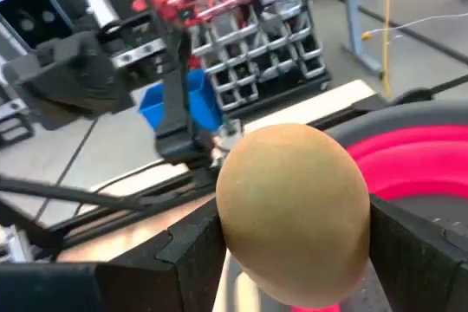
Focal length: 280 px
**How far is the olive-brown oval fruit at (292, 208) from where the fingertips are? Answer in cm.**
About 3.6 centimetres straight-line.

